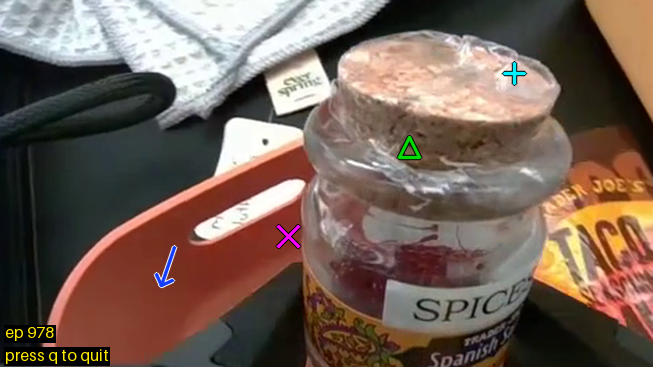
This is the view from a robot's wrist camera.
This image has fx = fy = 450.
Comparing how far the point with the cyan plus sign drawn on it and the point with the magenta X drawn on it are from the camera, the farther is the point with the magenta X drawn on it.
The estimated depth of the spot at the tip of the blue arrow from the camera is 0.132 metres.
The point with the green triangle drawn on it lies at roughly 0.062 metres from the camera.
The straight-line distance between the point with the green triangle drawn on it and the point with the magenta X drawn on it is 0.093 metres.
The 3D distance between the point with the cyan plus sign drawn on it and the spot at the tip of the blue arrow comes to 0.110 metres.
